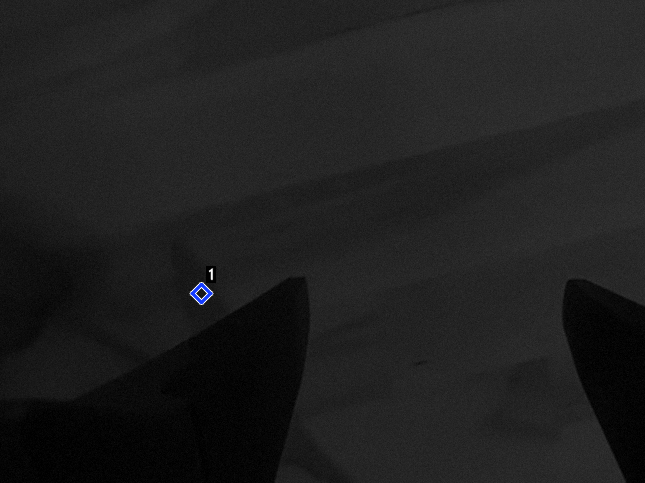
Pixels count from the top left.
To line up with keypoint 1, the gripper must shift left.
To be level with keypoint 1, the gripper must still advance 0.06 m.
